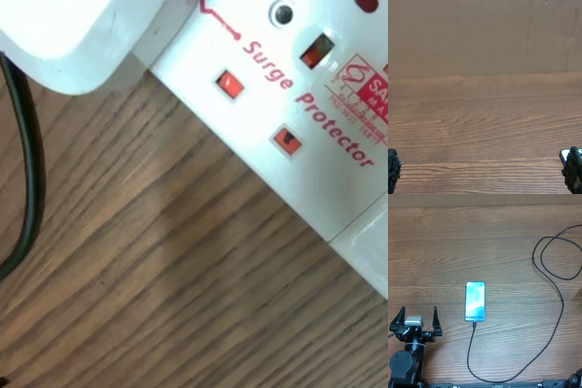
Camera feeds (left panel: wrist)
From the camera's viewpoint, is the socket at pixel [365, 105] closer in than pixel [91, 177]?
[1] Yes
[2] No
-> 1
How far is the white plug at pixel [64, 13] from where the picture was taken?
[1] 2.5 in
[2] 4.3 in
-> 2
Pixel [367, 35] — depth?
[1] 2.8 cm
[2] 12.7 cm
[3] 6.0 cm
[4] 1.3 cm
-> 2
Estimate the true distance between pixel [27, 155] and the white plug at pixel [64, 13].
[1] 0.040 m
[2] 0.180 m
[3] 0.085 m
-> 3
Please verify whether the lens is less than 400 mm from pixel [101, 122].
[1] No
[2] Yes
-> 2
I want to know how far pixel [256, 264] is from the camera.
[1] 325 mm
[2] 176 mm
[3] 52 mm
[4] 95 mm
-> 2
